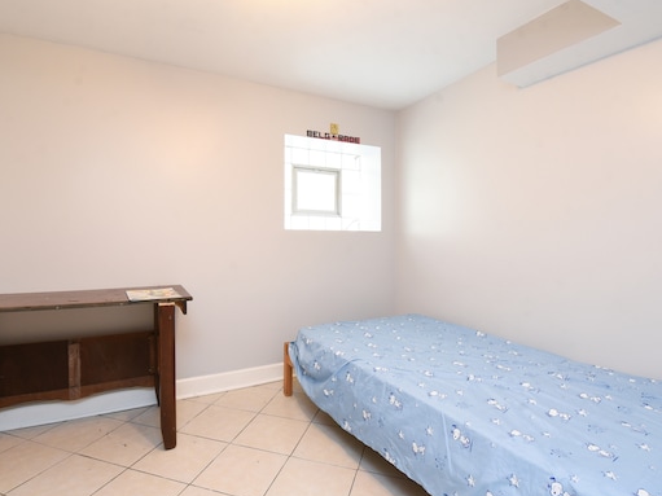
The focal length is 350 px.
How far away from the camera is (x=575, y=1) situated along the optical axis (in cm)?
185

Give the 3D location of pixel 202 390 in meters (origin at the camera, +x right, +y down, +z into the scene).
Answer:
(-0.99, 1.09, 2.58)

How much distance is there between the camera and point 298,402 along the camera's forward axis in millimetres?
2546

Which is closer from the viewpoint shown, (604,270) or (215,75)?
(604,270)

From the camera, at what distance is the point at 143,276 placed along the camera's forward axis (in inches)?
93.9

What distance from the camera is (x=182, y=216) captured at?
2.50 m

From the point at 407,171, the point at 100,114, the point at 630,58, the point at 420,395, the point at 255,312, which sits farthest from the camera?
the point at 407,171

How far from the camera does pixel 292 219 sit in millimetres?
3095

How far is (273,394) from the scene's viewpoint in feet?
8.67

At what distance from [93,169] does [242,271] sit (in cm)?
125

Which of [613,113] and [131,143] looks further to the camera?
[131,143]

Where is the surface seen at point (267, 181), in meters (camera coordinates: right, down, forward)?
(-0.53, -0.54, 2.81)

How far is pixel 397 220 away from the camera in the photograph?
11.3 feet

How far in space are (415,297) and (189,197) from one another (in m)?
2.16

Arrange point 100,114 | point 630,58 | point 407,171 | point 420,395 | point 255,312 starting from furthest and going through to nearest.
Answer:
point 407,171 → point 255,312 → point 100,114 → point 630,58 → point 420,395

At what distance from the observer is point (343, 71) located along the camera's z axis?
8.56 ft

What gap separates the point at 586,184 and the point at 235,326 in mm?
2513

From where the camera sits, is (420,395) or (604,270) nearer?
(420,395)

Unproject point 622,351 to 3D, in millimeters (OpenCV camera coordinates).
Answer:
(1535, 549, 1932)

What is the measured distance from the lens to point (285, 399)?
257cm

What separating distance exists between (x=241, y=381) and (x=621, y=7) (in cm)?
311

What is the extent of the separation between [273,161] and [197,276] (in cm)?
111

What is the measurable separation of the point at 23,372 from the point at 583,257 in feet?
11.1
